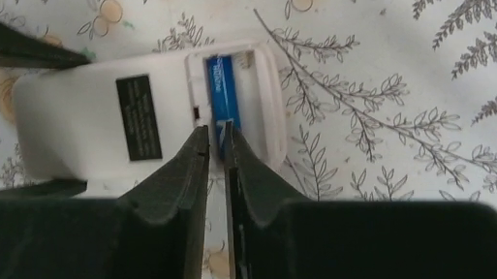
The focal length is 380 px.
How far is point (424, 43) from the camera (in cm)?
13.9
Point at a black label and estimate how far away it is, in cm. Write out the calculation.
Pixel: (137, 109)
Edge pixels: (131, 77), (146, 158)
Size in the image = √((146 - 131)² + (158 - 77)²) = 82 px
Physical size ≈ 3.6 cm
Depth = focal length × physical size / size in the image = 380 × 3.6 / 82 = 16.7 cm
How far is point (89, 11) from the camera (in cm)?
18.7
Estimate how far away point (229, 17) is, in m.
0.163
